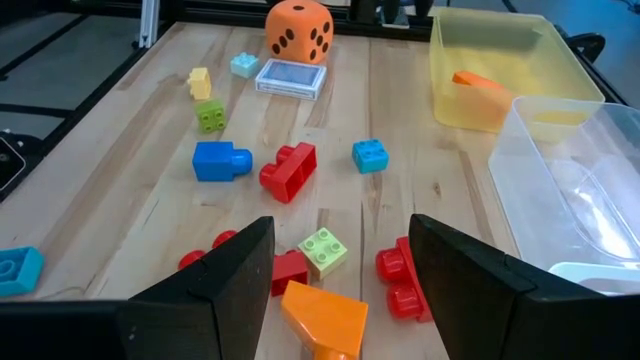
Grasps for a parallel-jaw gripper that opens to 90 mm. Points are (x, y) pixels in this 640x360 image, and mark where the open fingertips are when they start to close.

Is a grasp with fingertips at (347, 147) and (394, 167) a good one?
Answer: Yes

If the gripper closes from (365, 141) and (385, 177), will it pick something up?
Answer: Yes

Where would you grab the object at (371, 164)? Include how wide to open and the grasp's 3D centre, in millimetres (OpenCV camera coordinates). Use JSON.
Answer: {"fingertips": [[347, 164], [390, 155]], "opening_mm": 55, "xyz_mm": [60, -22, 380]}

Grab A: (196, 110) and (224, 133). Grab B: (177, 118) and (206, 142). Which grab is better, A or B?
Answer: A

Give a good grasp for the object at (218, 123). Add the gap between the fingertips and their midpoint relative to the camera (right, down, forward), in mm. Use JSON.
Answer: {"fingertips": [[183, 125], [236, 111]], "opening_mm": 68, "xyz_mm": [-138, -78, 417]}

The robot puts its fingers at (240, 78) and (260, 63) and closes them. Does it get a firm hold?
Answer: Yes

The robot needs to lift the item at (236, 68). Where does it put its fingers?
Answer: [[233, 78], [261, 61]]

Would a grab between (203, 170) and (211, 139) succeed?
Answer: No

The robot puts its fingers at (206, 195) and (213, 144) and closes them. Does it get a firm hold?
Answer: Yes

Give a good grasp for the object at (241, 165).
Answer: [[189, 177], [258, 159]]

